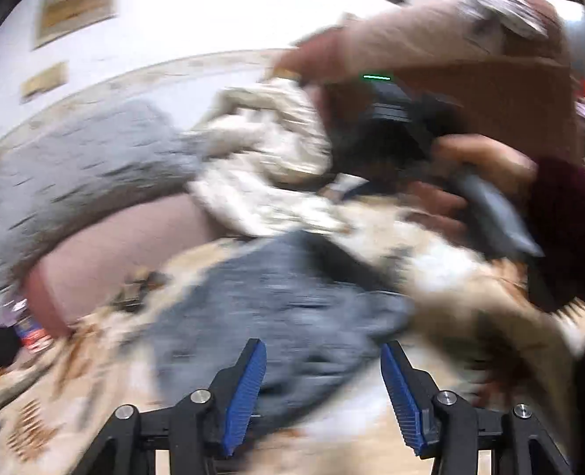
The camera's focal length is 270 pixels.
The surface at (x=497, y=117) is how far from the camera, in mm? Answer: Roughly 408 mm.
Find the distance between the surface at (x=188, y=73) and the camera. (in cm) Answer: Around 77.6 cm.
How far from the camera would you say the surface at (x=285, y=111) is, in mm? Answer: The camera is 730 mm from the surface at (x=285, y=111).
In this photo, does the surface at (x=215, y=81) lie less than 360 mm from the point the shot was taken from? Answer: no
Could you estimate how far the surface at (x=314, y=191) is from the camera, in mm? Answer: Roughly 634 mm from the viewpoint.
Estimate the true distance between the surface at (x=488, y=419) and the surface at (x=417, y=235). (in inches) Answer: It comes to 15.8 in.
